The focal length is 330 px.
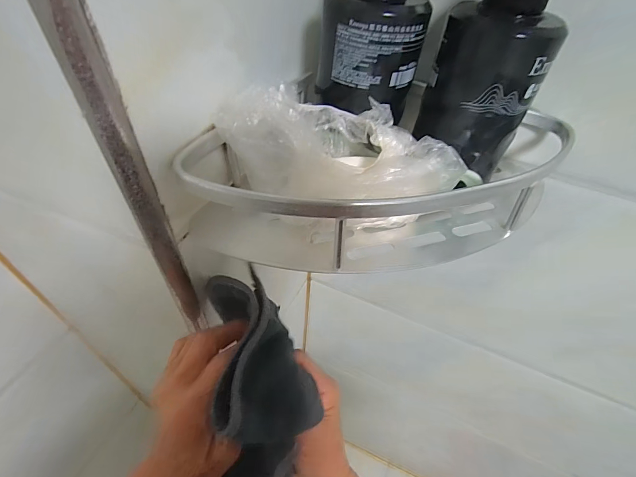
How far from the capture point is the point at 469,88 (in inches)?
8.71

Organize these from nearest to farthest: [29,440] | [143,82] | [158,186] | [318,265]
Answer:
[143,82] → [158,186] → [318,265] → [29,440]

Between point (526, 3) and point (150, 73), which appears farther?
point (526, 3)

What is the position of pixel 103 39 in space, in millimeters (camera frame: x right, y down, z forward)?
(-84, -78, 134)

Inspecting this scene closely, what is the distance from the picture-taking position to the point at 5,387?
41.5 cm

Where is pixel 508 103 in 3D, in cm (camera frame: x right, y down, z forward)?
(11.9, -8.5, 20.9)

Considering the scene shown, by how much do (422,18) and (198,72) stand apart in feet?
0.47

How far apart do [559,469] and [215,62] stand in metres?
0.90

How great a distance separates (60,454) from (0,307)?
323mm

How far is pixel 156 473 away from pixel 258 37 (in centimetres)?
29.4

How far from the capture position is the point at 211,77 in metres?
0.20

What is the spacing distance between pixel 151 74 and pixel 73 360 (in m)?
0.51

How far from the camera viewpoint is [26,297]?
40.5 centimetres

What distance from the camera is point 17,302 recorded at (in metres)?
0.40

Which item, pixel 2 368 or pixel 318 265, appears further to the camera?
pixel 2 368

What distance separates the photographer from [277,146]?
18.3 cm

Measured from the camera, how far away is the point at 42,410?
486 mm

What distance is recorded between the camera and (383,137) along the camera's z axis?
0.20 meters

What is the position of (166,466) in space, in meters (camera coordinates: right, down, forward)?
(-0.099, 0.150, 0.218)

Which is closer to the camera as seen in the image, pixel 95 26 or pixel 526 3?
pixel 95 26

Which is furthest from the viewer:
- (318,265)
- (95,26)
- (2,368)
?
(2,368)

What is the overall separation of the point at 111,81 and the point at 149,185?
54 millimetres

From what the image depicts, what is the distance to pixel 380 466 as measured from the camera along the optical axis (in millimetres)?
1048
